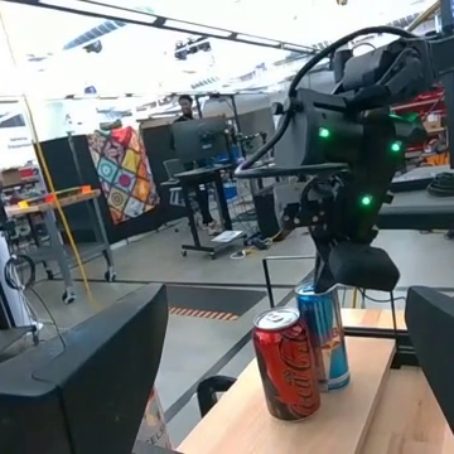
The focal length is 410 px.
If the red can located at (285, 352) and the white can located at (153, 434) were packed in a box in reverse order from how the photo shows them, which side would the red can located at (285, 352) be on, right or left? Left
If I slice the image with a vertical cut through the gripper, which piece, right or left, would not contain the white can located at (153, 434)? Right
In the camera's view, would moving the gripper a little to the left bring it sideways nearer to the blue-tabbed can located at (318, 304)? No
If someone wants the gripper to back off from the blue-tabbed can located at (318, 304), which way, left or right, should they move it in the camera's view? Left
